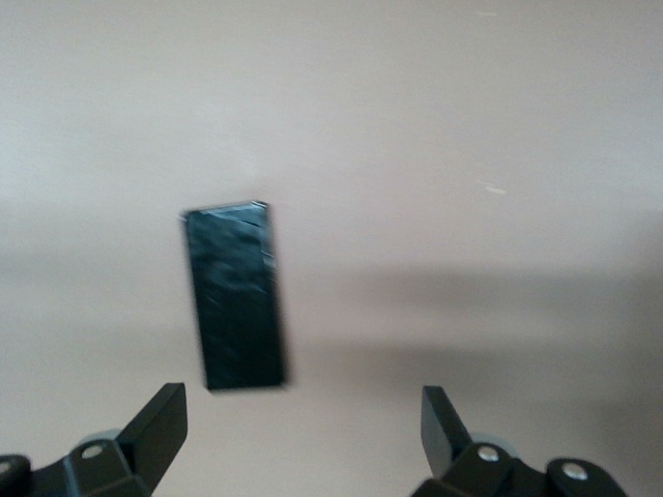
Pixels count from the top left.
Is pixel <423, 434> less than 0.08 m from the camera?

no

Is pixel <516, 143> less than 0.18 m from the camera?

no

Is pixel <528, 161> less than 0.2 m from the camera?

no

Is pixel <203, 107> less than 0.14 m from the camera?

no

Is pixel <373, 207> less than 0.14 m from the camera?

no

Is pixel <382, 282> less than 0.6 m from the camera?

yes

